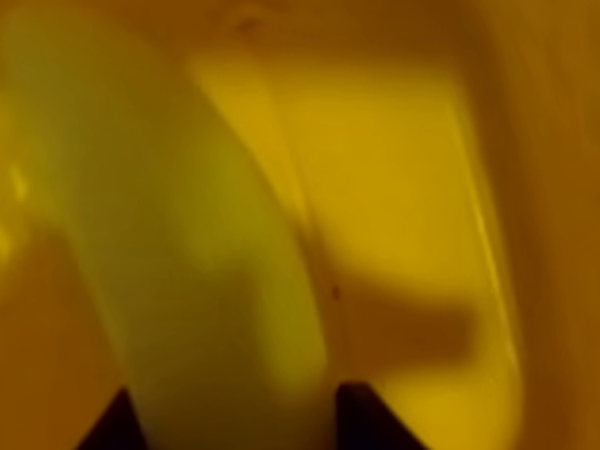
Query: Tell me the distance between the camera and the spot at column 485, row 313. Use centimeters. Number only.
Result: 20.7
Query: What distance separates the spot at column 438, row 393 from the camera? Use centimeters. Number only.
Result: 20.5
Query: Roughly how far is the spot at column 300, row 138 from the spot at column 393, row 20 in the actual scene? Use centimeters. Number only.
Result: 4.3
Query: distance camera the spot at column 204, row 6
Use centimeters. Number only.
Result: 19.9
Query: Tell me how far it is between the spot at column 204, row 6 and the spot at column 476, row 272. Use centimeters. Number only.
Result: 10.7
